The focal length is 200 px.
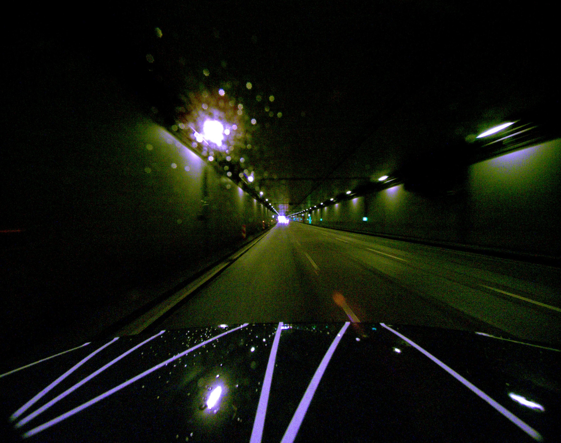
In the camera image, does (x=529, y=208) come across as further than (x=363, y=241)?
No

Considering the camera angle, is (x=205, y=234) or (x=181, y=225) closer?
(x=181, y=225)

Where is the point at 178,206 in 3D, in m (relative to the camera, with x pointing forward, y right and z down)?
(6.41, -3.37, -0.55)

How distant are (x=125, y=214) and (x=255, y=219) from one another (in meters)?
19.5

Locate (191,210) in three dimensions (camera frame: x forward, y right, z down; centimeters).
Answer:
(736, -339, -50)

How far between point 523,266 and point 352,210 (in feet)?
65.7

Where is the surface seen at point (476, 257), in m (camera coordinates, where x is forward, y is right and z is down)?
(7.89, 7.82, 1.34)

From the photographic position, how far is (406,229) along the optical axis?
14.5m

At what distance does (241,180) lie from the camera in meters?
14.2

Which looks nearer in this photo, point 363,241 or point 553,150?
point 553,150

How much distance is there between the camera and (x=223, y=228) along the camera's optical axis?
11313mm

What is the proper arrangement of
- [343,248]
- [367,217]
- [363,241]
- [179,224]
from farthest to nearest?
[367,217]
[363,241]
[343,248]
[179,224]

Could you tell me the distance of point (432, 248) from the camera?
10.2 m

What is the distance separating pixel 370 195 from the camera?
20.6 m

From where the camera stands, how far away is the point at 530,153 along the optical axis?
7.21 meters

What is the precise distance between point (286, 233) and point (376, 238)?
35.3 feet

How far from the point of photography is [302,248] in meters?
11.8

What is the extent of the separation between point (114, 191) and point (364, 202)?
22.1m

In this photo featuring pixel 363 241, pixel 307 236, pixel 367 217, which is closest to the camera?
pixel 363 241

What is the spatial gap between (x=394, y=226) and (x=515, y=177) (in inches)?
337

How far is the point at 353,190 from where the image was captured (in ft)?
76.7

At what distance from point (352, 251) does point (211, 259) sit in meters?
6.83

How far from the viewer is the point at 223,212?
11266mm
